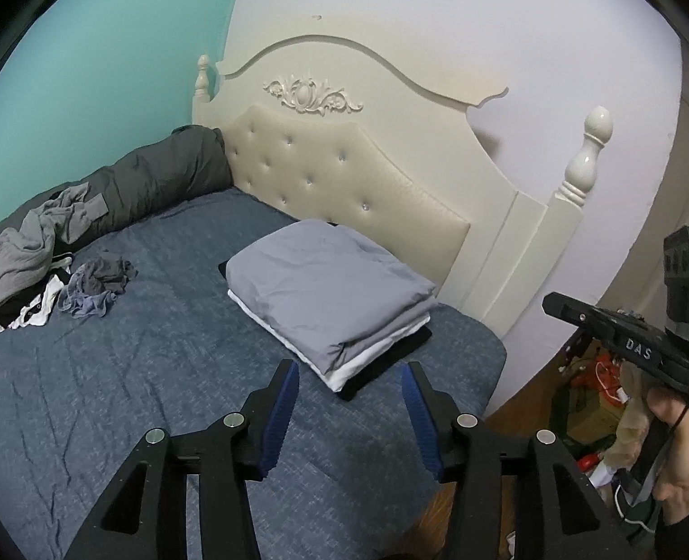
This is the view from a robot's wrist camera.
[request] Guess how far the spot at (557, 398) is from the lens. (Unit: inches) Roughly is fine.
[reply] 39 in
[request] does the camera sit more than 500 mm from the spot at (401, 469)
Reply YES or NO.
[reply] NO
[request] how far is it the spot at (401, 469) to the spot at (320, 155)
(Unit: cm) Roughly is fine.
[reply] 72 cm
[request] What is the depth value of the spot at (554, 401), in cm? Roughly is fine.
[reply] 101 cm
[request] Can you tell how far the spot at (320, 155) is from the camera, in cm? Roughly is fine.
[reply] 69 cm
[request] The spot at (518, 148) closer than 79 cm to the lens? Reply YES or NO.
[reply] YES
